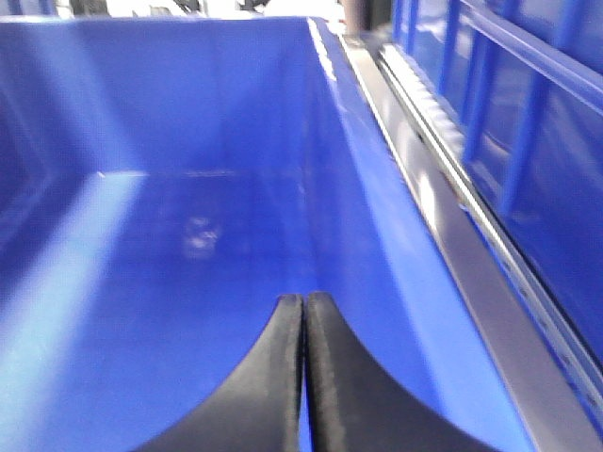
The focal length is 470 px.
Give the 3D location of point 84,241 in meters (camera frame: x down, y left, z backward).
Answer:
(0.028, 0.200, -0.435)

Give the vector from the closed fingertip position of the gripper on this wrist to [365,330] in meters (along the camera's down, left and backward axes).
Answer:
(0.027, -0.031, -0.105)

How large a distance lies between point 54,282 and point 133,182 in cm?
16.3

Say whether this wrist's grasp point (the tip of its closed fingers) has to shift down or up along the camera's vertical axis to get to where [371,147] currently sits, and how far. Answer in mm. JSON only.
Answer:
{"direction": "up", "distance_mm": 64}

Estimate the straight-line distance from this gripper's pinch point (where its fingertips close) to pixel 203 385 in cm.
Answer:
21.8

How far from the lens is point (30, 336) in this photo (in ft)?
1.121

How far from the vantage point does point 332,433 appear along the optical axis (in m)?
0.062

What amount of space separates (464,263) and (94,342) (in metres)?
0.286

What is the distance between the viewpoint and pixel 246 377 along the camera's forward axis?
7.9 cm

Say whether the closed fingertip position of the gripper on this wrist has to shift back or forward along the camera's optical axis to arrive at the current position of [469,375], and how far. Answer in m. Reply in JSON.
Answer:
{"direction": "forward", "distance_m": 0.031}

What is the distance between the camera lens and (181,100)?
493 millimetres

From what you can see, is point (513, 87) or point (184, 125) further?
point (184, 125)

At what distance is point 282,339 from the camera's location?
0.301ft

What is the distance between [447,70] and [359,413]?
676mm

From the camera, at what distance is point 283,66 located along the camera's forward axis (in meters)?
0.479

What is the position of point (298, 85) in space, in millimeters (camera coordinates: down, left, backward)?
(-133, 3, -489)

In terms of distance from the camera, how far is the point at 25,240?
17.15 inches

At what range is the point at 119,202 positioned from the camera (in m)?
0.489

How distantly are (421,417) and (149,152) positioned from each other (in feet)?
1.652

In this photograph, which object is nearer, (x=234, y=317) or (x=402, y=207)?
(x=402, y=207)

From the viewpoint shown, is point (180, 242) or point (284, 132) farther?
point (284, 132)

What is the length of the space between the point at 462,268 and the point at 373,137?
0.161 m

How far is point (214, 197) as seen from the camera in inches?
19.76

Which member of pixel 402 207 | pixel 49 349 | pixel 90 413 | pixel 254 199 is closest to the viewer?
pixel 402 207

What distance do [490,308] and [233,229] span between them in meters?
0.241

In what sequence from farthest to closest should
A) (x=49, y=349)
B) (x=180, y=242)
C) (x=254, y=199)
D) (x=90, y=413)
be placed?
(x=254, y=199) → (x=180, y=242) → (x=49, y=349) → (x=90, y=413)

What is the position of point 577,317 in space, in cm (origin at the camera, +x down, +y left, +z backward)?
(8.0, -20.7, -35.3)
